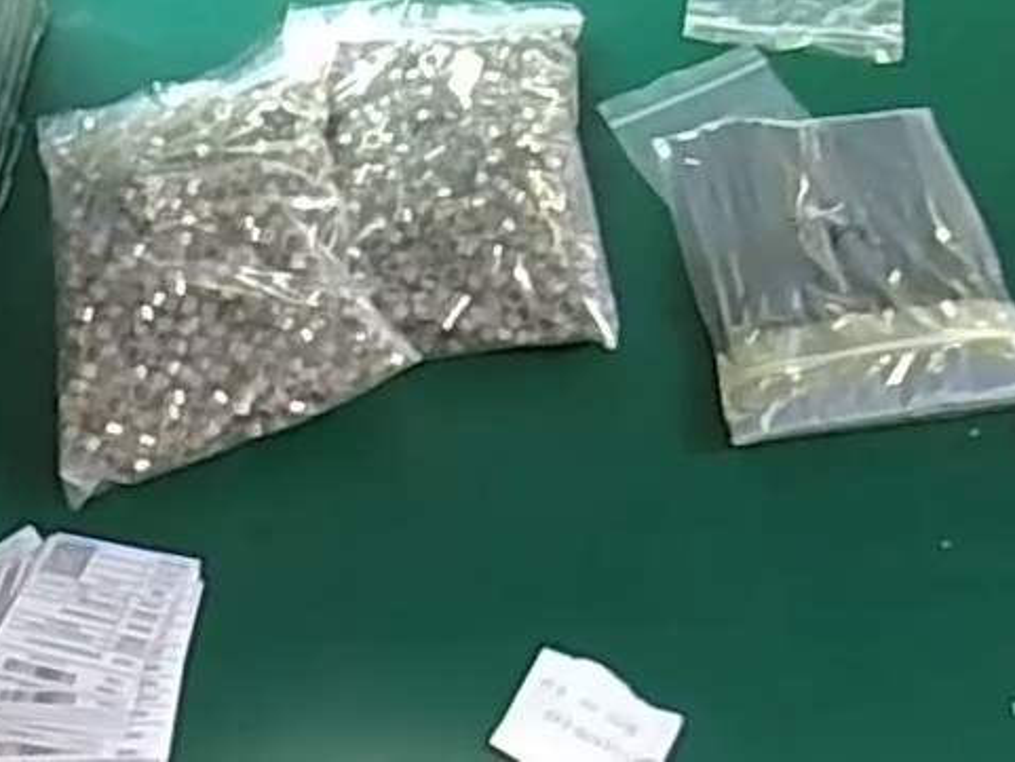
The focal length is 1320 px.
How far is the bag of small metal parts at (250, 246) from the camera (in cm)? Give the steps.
Opposite edges: (57, 474), (417, 355)
True size ≈ 17.2 cm
Apparent size = √((417 - 57)² + (474 - 355)²) = 379 px
Depth = focal length × true size / apparent size = 1320 × 17.2 / 379 = 59.9 cm
